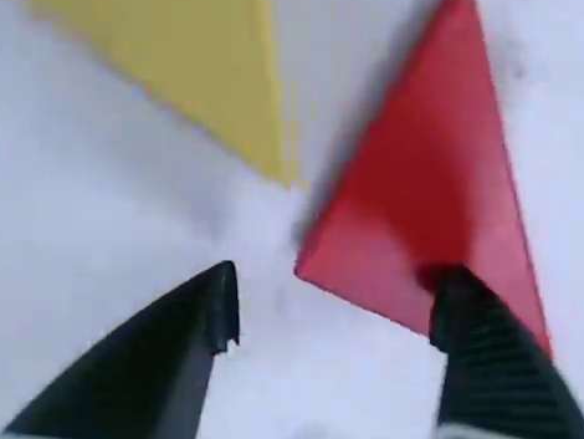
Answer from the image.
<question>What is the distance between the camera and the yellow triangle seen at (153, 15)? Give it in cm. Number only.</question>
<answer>12.4</answer>
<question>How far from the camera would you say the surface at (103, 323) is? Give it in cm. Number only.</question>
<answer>16.6</answer>
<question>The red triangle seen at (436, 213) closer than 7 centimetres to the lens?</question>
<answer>no</answer>
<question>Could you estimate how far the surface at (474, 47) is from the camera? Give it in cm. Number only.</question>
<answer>12.1</answer>
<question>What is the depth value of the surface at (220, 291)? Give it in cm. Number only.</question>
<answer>12.1</answer>
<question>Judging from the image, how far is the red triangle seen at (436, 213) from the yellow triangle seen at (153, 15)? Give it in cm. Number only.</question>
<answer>8.1</answer>
